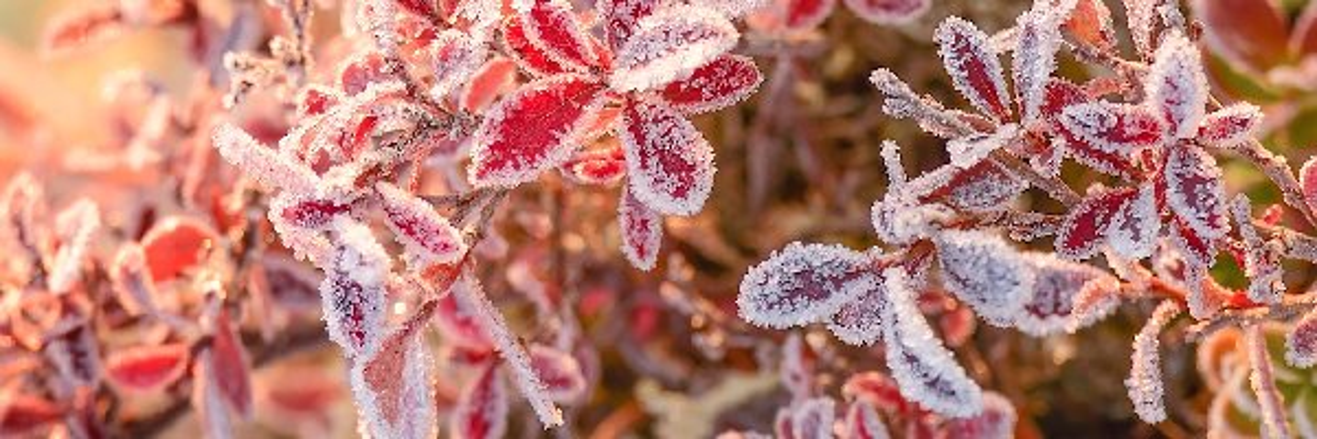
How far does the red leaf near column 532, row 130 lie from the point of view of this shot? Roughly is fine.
Depth: 33 cm.
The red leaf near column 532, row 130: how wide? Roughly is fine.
It's about 1 cm across.
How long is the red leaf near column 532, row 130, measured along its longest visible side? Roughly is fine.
2 cm end to end.
